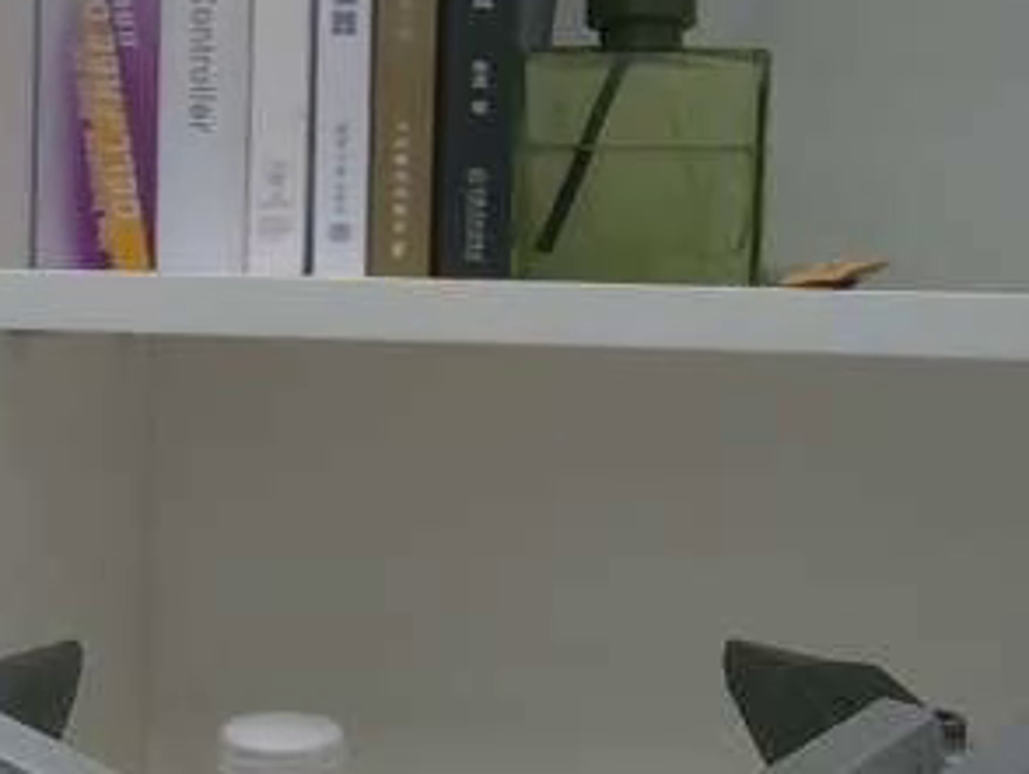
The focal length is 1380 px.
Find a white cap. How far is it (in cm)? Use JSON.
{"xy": [271, 751], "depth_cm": 41.7}
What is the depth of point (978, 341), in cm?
37.5
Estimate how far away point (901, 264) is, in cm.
60.3
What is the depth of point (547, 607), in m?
0.62
